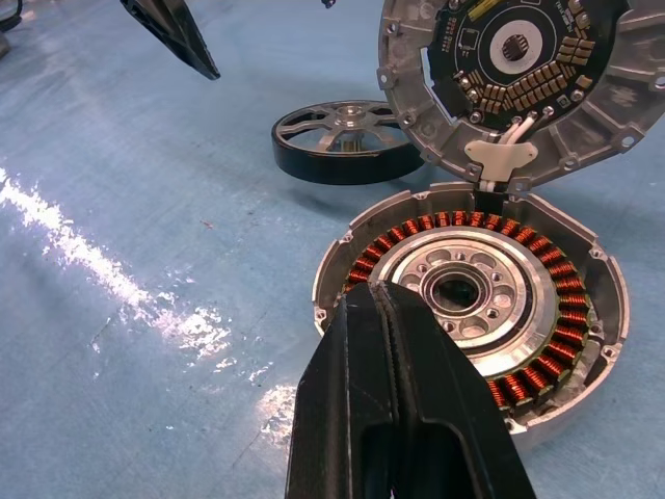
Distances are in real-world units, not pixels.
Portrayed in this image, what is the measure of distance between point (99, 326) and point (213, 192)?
0.10 meters

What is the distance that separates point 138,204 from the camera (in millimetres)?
271

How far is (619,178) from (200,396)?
0.21 m

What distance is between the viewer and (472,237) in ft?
0.49

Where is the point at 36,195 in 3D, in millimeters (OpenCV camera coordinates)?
(-221, -42, 312)

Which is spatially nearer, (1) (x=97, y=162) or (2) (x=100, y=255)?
(2) (x=100, y=255)

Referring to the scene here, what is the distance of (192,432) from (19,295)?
157mm

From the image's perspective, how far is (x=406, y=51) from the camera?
149mm

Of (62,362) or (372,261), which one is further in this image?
(62,362)

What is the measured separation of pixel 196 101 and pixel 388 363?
1.103 feet

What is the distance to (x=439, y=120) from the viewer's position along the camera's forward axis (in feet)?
0.51

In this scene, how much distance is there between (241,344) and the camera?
7.11 inches

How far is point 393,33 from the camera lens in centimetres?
14.5

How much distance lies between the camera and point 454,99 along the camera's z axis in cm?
15.1

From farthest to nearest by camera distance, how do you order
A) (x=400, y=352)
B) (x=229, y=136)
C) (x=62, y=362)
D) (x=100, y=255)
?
(x=229, y=136) > (x=100, y=255) > (x=62, y=362) > (x=400, y=352)

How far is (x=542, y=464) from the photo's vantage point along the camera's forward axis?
0.412ft

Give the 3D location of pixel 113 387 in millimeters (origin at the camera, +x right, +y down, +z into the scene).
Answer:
(-95, 61, 183)

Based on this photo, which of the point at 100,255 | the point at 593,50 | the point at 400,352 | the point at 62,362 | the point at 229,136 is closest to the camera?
the point at 400,352

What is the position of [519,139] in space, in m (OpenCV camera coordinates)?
(0.068, -0.039, 0.145)

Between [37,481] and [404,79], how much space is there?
8.40 inches

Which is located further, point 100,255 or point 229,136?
point 229,136

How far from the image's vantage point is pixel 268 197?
24.3 centimetres

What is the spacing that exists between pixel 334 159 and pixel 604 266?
0.12m
